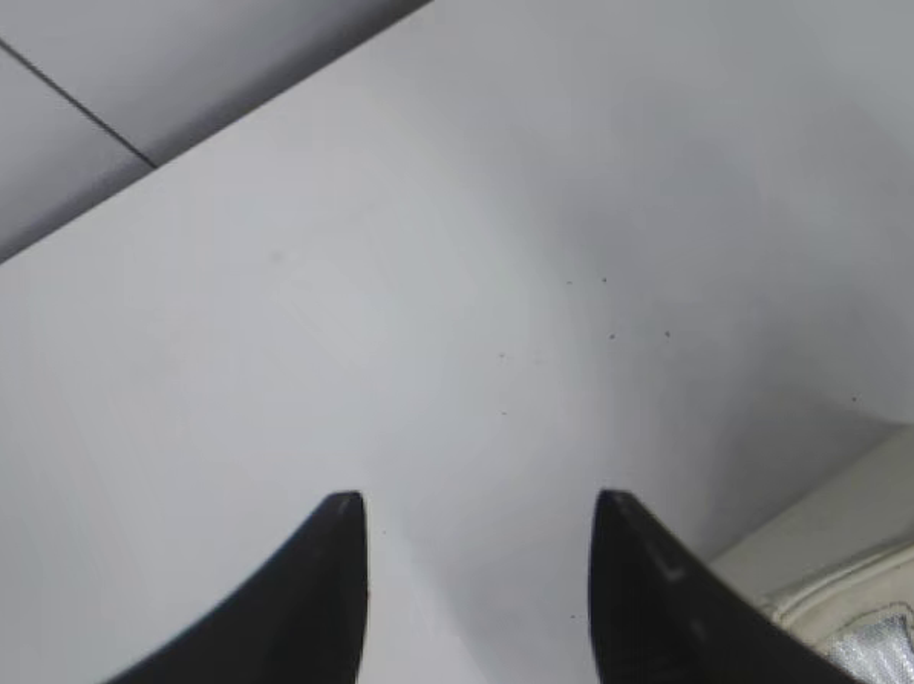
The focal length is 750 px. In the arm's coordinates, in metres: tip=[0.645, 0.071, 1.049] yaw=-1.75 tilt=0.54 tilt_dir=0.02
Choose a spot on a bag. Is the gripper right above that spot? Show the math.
Bag: pixel (867, 605)
Where the gripper would land: (528, 486)
Gap right in the image ≈ 0.109 m
Gap up in the image ≈ -0.031 m
Image right, in the arm's axes = (cos(yaw), sin(yaw)) = (cos(-1.75), sin(-1.75)) = (-0.178, -0.984)
Image up, in the arm's axes = (-sin(yaw), cos(yaw)) = (0.984, -0.178)
Move = gap right * image right + gap up * image up = 0.109 * (-0.178, -0.984) + (-0.031) * (0.984, -0.178) = (-0.050, -0.102) m
New position = tip + move = (0.645, 0.071) + (-0.050, -0.102) = (0.595, -0.031) m
Length of the move = sqrt((-0.050)^2 + (-0.102)^2) = 0.114 m
Lined up (within 0.02 m)? 0.114 >= 0.02, so no
